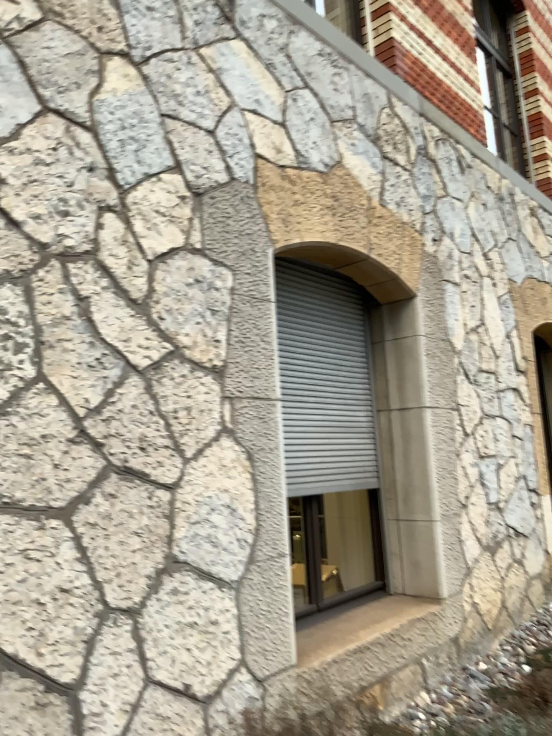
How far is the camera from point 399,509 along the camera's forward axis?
3.74 meters

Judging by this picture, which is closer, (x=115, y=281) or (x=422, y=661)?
(x=115, y=281)

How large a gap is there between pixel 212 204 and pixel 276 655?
189cm

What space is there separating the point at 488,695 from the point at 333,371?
1979 mm

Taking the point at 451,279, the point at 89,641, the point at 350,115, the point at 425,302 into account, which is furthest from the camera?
the point at 451,279

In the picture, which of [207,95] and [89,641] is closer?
[89,641]

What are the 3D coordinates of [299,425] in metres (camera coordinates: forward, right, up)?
(3.39, 0.13, -0.36)

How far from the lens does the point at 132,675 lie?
77.6 inches

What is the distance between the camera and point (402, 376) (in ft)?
12.5

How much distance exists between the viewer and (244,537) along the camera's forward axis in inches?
95.9

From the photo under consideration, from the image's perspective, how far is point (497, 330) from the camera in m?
4.77

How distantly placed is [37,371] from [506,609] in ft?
12.1

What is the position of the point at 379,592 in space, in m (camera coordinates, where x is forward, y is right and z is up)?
(3.77, 0.65, -1.43)

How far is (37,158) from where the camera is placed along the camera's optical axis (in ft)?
6.59

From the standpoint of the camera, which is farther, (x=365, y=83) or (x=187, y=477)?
(x=365, y=83)

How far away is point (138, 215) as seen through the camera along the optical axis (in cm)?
228

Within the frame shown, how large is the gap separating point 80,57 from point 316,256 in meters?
1.54

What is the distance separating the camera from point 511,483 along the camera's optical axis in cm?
453

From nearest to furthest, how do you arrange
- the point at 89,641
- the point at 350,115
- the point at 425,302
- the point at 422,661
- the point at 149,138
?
the point at 89,641
the point at 149,138
the point at 422,661
the point at 350,115
the point at 425,302

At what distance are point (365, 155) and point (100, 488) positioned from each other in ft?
8.49

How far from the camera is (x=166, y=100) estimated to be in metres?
2.49

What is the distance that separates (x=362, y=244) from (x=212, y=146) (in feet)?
3.65

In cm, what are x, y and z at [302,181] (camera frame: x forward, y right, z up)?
(309, 14, 90)
